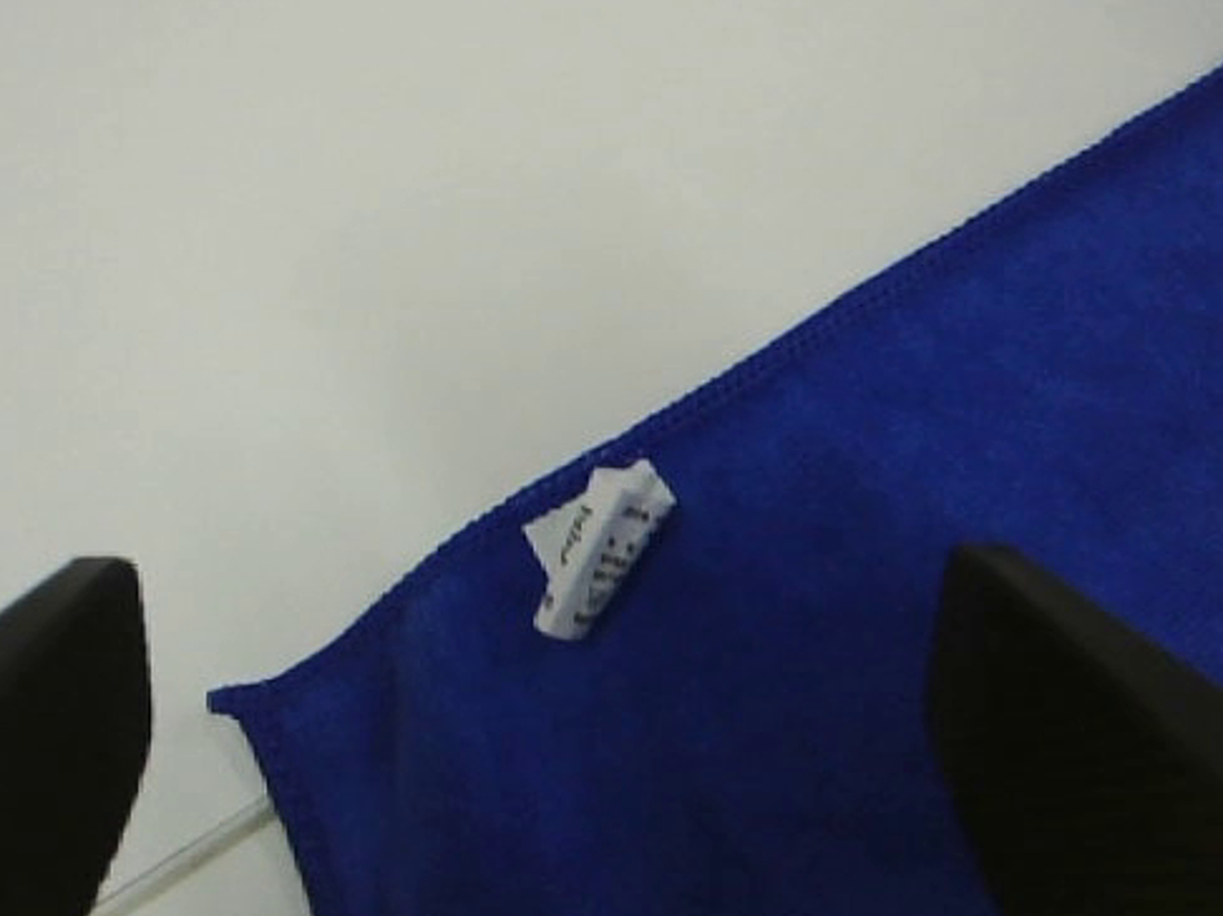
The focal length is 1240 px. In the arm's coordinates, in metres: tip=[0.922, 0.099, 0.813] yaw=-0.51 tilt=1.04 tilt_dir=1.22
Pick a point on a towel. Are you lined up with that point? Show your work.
Towel: pixel (1098, 381)
Spot straight below the gripper: (668, 864)
Error right in the picture ≈ 0.079 m
Error up in the picture ≈ 0.073 m
Picture right, in the arm's axes = (cos(yaw), sin(yaw)) = (cos(-0.51), sin(-0.51)) = (0.873, -0.488)
Picture up, in the arm's axes = (-sin(yaw), cos(yaw)) = (0.488, 0.873)
Move = error right · picture right + error up · picture up = 0.079 · (0.873, -0.488) + 0.073 · (0.488, 0.873) = (0.105, 0.025) m
Goal = tip + move = (0.922, 0.099) + (0.105, 0.025) = (1.027, 0.124) m
Length of the move = √(0.105² + 0.025²) = 0.108 m
Lined up (within 0.02 m)? 0.108 ≥ 0.02, so no
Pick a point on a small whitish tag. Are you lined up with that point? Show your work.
Small whitish tag: pixel (587, 544)
Spot straight below the gripper: (668, 864)
Error right in the picture ≈ -0.010 m
Error up in the picture ≈ 0.051 m
Picture right, in the arm's axes = (cos(yaw), sin(yaw)) = (cos(-0.51), sin(-0.51)) = (0.873, -0.488)
Picture up, in the arm's axes = (-sin(yaw), cos(yaw)) = (0.488, 0.873)
Move = error right · picture right + error up · picture up = -0.010 · (0.873, -0.488) + 0.051 · (0.488, 0.873) = (0.016, 0.049) m
Goal = tip + move = (0.922, 0.099) + (0.016, 0.049) = (0.938, 0.148) m
Length of the move = √(0.016² + 0.049²) = 0.052 m
Lined up (within 0.02 m)? 0.052 ≥ 0.02, so no
